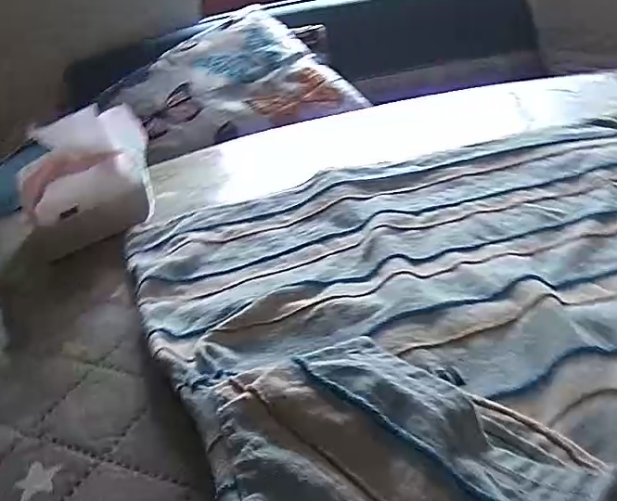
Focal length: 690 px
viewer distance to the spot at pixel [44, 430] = 29.8 centimetres
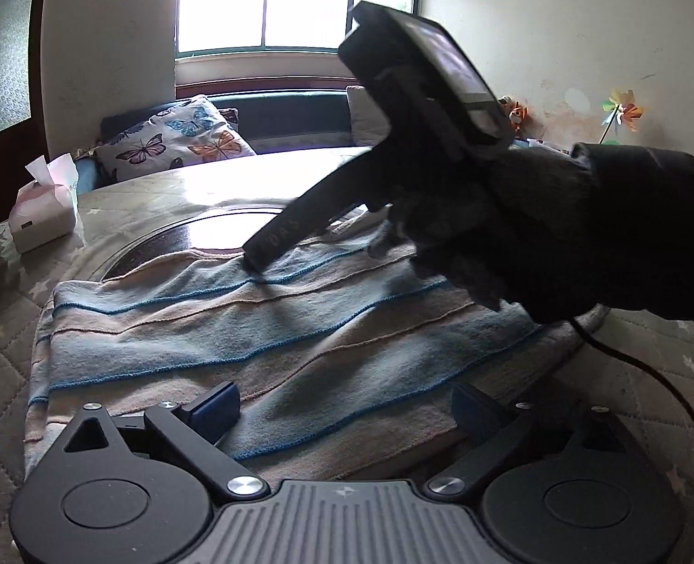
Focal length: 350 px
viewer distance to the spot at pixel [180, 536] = 4.1 centimetres
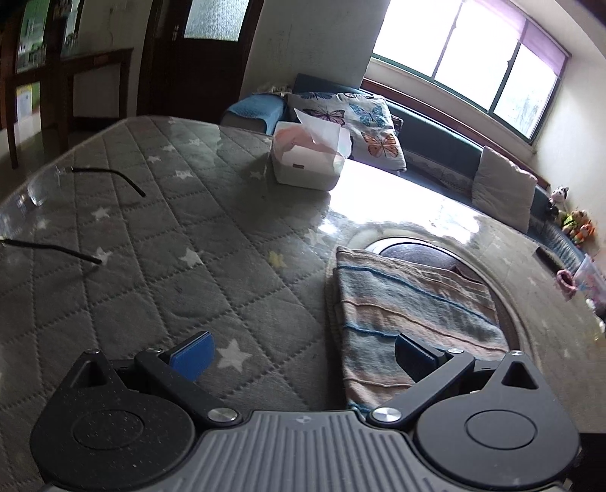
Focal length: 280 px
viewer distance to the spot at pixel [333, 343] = 21.2 centimetres
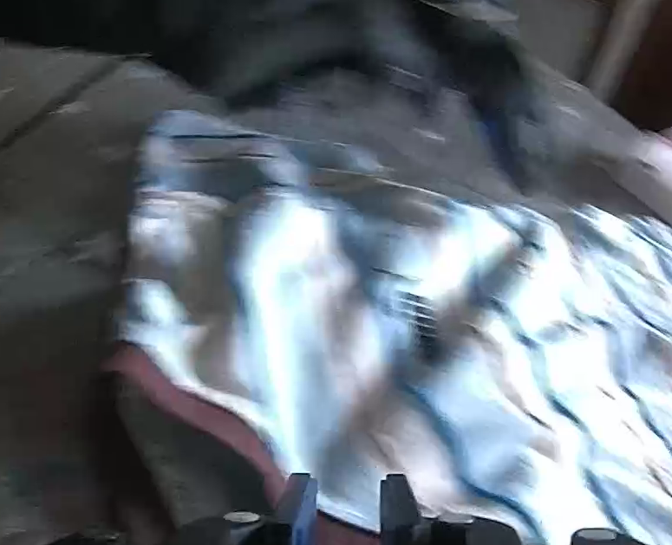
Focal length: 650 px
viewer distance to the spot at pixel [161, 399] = 20.2 centimetres
